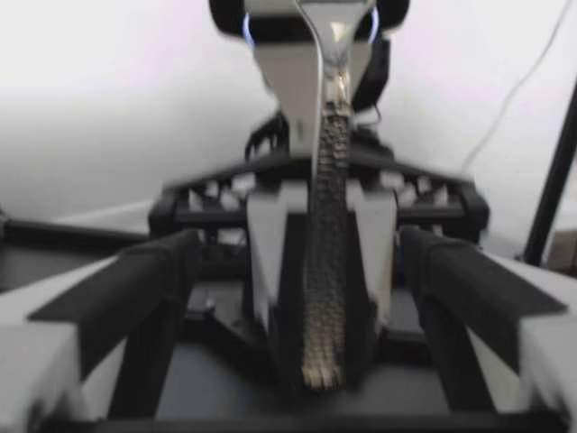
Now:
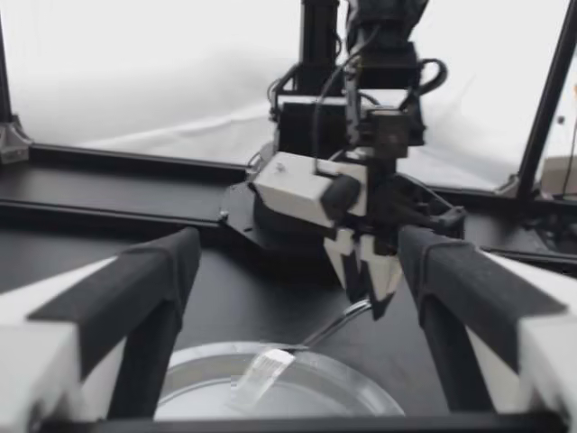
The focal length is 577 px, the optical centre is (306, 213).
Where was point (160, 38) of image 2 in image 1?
[148, 107]
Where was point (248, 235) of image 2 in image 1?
[235, 331]
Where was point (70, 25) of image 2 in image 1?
[54, 95]
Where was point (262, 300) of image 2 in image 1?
[250, 414]
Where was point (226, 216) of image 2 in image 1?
[213, 309]
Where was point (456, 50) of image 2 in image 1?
[456, 120]
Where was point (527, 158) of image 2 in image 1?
[534, 236]
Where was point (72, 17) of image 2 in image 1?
[56, 86]
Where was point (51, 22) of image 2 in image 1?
[34, 91]
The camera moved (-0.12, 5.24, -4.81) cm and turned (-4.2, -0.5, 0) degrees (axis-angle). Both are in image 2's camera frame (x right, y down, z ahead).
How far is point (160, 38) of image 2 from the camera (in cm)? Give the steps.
Same point in image 1: (148, 107)
Lens distortion: small
Without the rotation = (148, 107) rotated by (4.2, 0.5, 0) degrees = (151, 63)
Disparity in y = 63 - 38 = 25 px
Pixels from centre = 63 - 213 = -150 px
Depth = (focal length * move down - pixels from centre * move ahead) / disparity = (577 * 5.24 - (-150) * (-4.81)) / 25 = (3023.48 - 721.5) / 25 = 2301.98 / 25 = 92.1 cm
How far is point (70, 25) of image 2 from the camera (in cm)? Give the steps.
Same point in image 1: (54, 95)
Lens distortion: small
Without the rotation = (54, 95) rotated by (4.2, 0.5, 0) degrees = (56, 51)
Disparity in y = 51 - 25 = 26 px
Pixels from centre = 51 - 213 = -162 px
Depth = (focal length * move down - pixels from centre * move ahead) / disparity = (577 * 5.24 - (-162) * (-4.81)) / 26 = (3023.48 - 779.22) / 26 = 2244.26 / 26 = 86.3 cm
